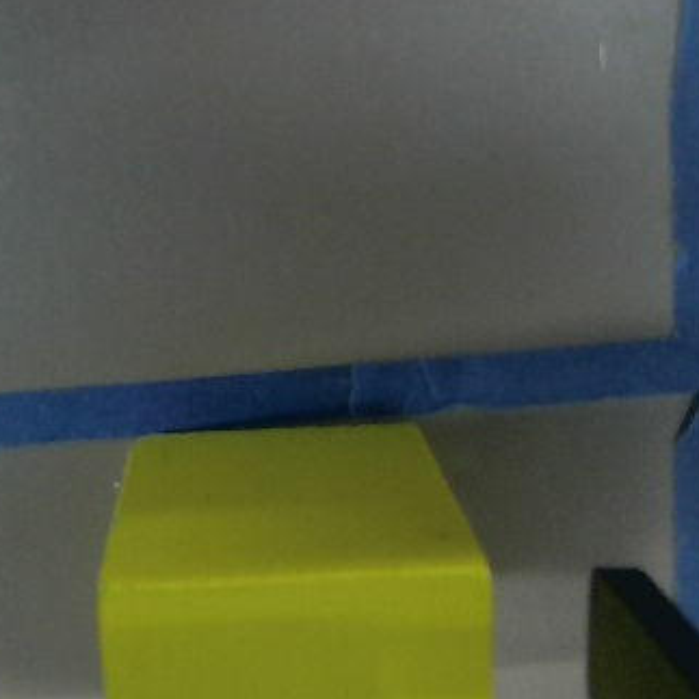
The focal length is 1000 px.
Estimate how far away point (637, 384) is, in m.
0.172
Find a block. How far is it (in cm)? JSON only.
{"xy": [295, 574], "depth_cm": 12.5}
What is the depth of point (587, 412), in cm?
17.3
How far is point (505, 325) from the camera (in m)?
0.171
